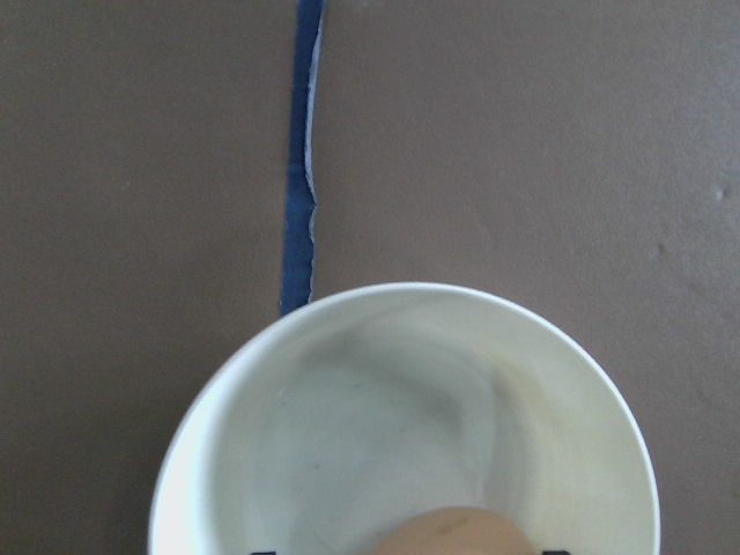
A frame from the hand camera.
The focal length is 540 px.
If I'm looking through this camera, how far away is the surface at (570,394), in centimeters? 17.1
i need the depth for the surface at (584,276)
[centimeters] 18.0
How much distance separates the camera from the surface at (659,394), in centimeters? 18.2
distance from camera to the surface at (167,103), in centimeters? 17.1
